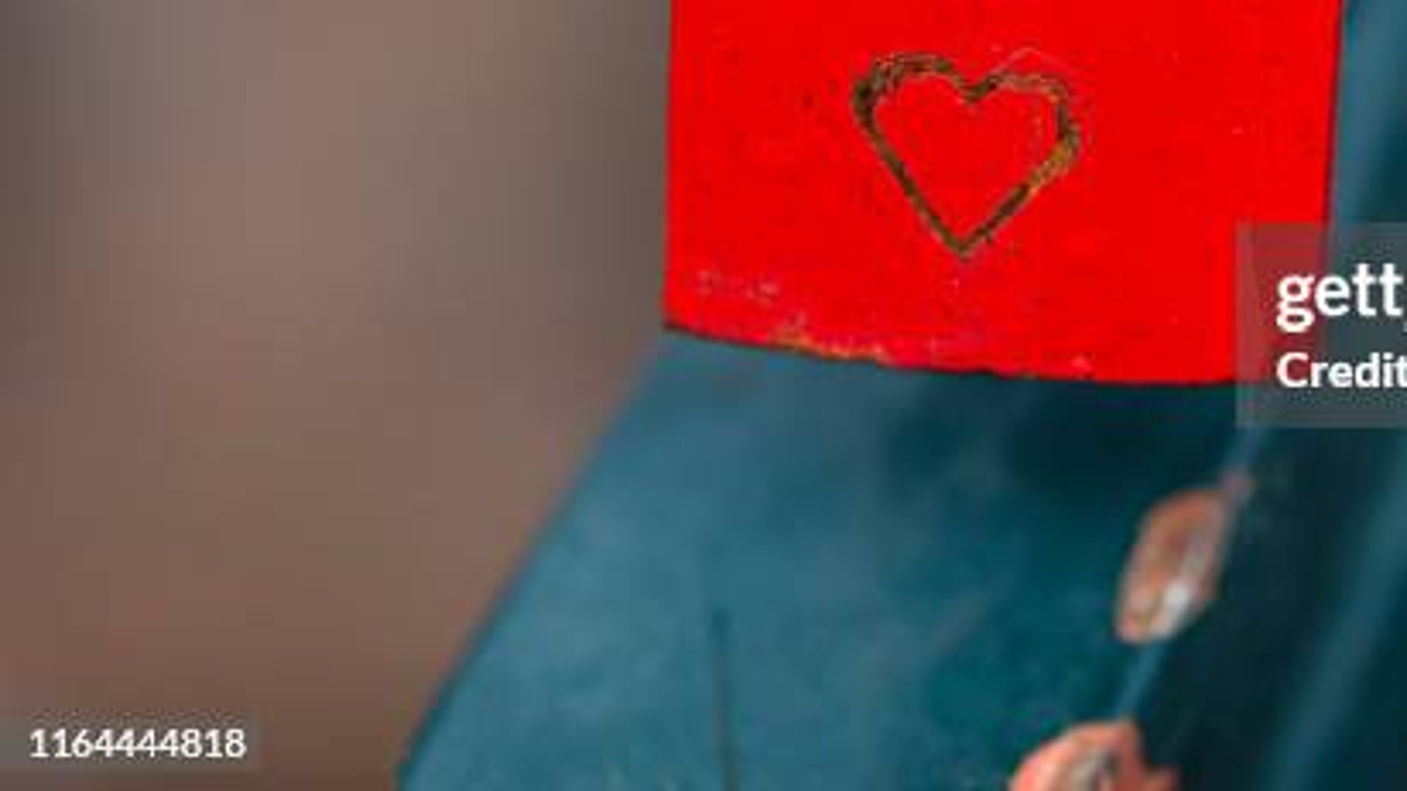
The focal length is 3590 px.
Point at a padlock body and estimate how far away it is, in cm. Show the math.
Location: (994, 101)
Endpoints: (672, 121), (1336, 73)
Size in pixels = √((1336 - 672)² + (121 - 73)²) = 666 px
True size ≈ 3.9 cm
Distance = focal length · true size / size in pixels = 3590 · 3.9 / 666 = 21.0 cm
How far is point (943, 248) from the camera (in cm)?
21.2
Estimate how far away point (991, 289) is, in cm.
21.2
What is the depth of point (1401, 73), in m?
0.277
